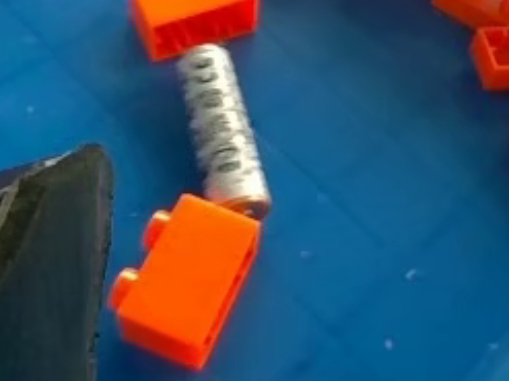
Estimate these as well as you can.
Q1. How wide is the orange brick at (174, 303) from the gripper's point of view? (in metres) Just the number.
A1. 0.020

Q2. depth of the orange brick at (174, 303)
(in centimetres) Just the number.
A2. 16.2

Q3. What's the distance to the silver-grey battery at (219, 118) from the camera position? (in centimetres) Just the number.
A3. 19.4

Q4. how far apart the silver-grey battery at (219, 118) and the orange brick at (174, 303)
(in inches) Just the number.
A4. 1.9

